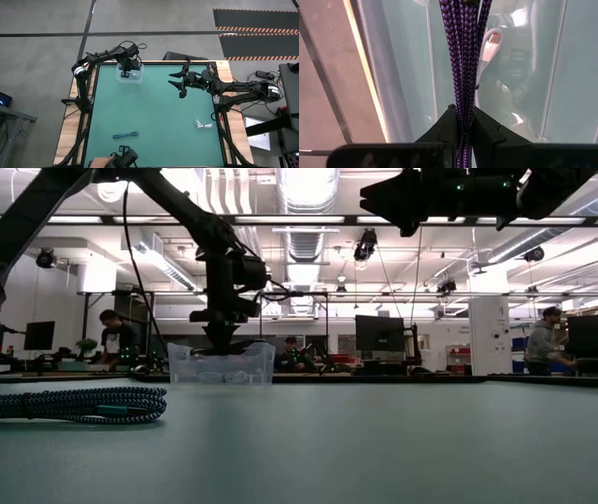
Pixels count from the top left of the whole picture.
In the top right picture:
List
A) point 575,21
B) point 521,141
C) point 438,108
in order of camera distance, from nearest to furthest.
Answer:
1. point 521,141
2. point 575,21
3. point 438,108

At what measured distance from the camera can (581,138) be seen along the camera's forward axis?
6.65 inches

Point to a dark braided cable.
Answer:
(463, 55)

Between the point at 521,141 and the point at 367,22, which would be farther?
the point at 367,22

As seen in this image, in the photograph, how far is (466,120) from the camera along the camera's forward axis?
8.4 cm

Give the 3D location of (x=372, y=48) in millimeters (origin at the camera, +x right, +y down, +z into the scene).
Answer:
(-85, -41, 164)

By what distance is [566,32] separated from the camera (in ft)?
0.438

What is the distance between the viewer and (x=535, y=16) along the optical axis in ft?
0.435

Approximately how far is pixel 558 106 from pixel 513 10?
0.358 feet

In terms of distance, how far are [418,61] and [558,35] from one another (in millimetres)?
136

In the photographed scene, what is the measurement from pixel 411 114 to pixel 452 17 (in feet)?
0.481

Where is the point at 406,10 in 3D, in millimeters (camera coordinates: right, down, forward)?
(-42, -73, 147)

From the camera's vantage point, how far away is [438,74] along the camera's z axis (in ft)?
0.544

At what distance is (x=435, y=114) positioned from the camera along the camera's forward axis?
7.29 inches

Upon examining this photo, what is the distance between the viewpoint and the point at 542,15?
0.132 meters

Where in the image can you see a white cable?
(488, 46)

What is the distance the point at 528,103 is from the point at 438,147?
0.154 m

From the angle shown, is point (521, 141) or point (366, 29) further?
point (366, 29)

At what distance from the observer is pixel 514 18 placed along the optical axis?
136mm
